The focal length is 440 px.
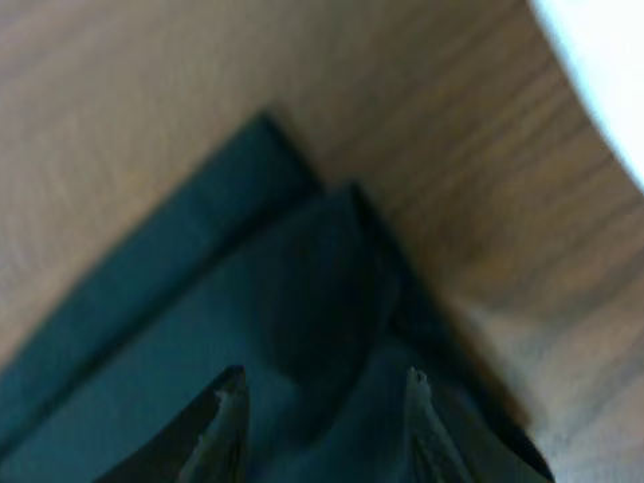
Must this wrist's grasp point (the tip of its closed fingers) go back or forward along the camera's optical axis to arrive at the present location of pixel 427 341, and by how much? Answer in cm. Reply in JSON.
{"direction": "forward", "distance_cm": 4.2}

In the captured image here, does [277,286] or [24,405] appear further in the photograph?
[24,405]

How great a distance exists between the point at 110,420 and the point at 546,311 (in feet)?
0.539

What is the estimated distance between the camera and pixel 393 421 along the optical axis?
5.54 inches

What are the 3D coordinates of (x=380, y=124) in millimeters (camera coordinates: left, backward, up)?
(-19, -139, 38)

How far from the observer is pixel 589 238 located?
12.4 cm

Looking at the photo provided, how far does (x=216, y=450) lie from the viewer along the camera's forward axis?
7.2 centimetres

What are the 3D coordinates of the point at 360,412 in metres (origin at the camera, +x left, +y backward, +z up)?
(-0.013, -0.144, -0.057)

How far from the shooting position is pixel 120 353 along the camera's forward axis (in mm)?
170

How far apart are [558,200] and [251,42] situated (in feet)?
0.368

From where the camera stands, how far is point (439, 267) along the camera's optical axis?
0.445ft

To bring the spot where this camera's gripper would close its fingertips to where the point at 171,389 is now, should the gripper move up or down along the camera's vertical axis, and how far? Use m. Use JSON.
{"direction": "down", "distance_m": 0.021}

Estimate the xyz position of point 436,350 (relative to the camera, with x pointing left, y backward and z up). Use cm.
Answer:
(-3.6, -13.6, -3.4)

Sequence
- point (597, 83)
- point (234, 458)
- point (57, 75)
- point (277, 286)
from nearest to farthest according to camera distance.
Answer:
1. point (234, 458)
2. point (597, 83)
3. point (277, 286)
4. point (57, 75)

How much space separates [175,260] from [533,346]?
12.4cm

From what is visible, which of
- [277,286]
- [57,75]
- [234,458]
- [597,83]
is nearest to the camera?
[234,458]

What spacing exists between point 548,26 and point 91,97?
162mm

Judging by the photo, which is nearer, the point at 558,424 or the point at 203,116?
the point at 558,424

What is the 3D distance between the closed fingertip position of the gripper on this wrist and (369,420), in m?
0.057

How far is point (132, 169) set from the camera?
165mm

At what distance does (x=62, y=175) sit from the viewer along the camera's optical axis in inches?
6.87

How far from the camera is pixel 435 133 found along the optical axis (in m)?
0.134

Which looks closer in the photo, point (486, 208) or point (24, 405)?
point (486, 208)

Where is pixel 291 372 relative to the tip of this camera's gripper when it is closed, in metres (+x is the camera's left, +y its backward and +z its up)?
(0.011, -0.054, -0.010)

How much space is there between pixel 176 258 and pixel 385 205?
79 millimetres

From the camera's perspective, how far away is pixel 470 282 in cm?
13.3

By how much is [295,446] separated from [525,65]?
14.3 cm
